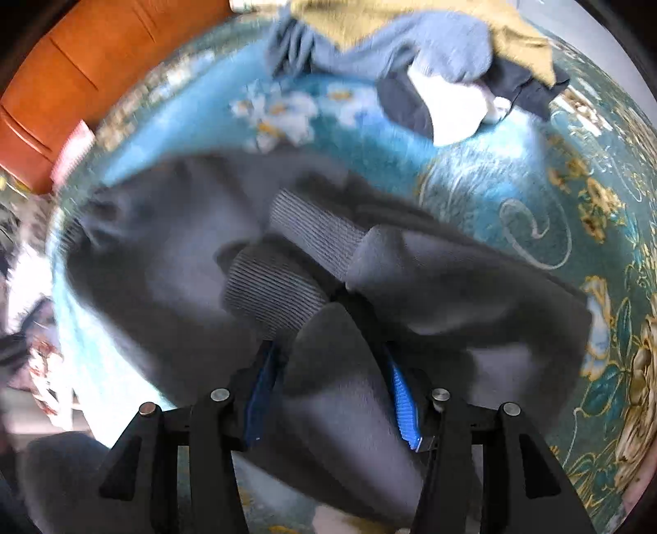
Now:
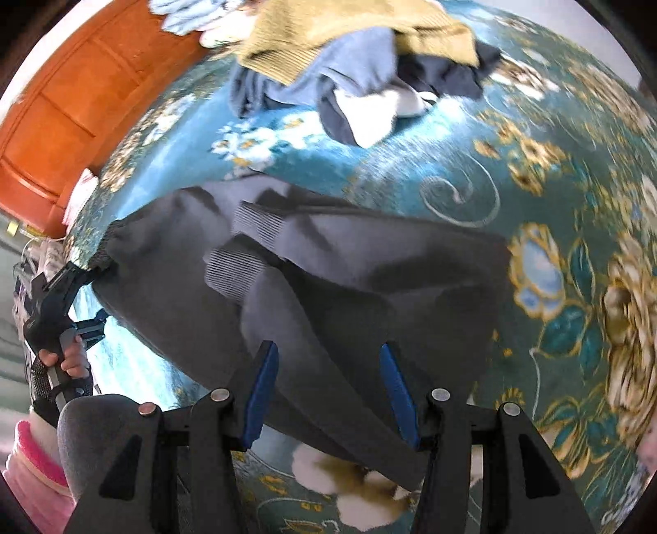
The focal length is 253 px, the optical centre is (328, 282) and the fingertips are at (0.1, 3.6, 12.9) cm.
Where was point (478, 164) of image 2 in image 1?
[551, 196]
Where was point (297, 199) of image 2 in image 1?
[358, 197]
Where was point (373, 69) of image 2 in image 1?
[468, 56]
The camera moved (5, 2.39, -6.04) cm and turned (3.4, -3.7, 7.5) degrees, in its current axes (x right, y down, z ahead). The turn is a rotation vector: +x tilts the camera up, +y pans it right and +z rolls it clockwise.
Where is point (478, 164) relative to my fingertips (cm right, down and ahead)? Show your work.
Match in image 1: (551, 196)
Lens distortion: too large to triangulate
Depth by eye ≈ 20.3 cm
Right of the camera ≈ 15.3 cm
Down from the camera ≈ -12.0 cm
Offset = (right, down, depth) - fingertips = (15.3, -12.0, 20.3) - (0.1, 3.6, 12.9) = (15.2, -15.6, 7.4) cm
Between the fingers? no
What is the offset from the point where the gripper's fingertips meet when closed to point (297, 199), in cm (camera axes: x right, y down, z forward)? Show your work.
Match in image 1: (358, 197)
Lens distortion: small
Corrected for the turn = (358, 197) rotated by (-3.4, 3.7, -7.5) degrees = (364, 209)
Disparity in x = 364 - 297 = 67 px
Pixels from centre = 364 - 328 = 36 px
Depth = (focal length * move right - pixels from centre * move ahead) / disparity = (253 * 5 - 36 * (-6.04)) / 67 = (1265 - (-217.44)) / 67 = 1482.44 / 67 = 22.1 cm
Right of the camera ≈ -2.8 cm
Down from the camera ≈ -7.6 cm
Offset = (right, down, depth) - fingertips = (-2.8, -7.6, 22.1) - (0.1, 3.6, 12.9) = (-2.9, -11.2, 9.2) cm
Between the fingers? no
